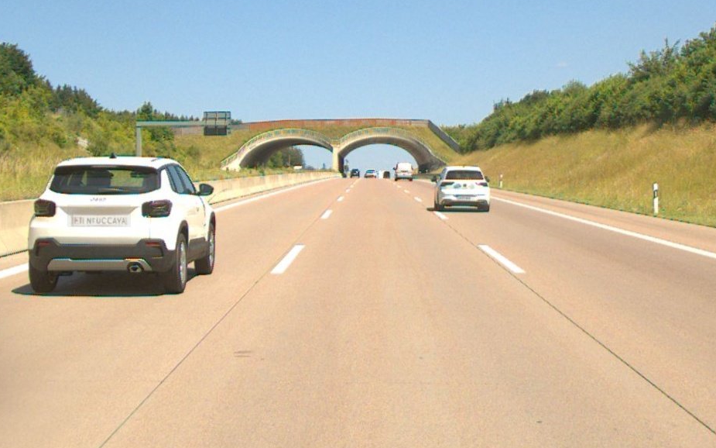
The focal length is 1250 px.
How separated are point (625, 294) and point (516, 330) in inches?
144

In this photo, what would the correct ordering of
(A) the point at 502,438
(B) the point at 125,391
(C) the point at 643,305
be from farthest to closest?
(C) the point at 643,305, (B) the point at 125,391, (A) the point at 502,438

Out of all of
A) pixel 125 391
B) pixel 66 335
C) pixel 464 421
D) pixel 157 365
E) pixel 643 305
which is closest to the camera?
pixel 464 421

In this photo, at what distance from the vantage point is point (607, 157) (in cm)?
7703

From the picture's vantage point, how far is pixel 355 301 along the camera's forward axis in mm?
14003

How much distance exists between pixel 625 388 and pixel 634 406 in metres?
0.66

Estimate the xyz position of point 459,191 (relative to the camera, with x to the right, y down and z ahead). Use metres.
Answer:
(3.21, -0.99, 39.43)

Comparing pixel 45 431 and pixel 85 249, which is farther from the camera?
pixel 85 249

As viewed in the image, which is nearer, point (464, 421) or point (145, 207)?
point (464, 421)

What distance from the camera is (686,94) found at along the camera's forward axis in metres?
72.9

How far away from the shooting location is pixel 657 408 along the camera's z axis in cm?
793

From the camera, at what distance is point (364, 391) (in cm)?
854

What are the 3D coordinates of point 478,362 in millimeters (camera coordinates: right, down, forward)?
(951, 1032, 9844)

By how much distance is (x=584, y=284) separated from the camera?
16095 millimetres

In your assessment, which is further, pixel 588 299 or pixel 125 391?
pixel 588 299

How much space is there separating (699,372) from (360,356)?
265 centimetres

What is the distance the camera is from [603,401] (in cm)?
821

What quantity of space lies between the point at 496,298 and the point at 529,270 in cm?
403

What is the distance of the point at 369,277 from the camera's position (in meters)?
17.0

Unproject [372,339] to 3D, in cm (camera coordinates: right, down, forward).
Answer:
(13, 96, 1109)

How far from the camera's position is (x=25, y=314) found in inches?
501

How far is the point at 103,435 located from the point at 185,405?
0.89 m

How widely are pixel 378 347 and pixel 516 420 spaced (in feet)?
9.78
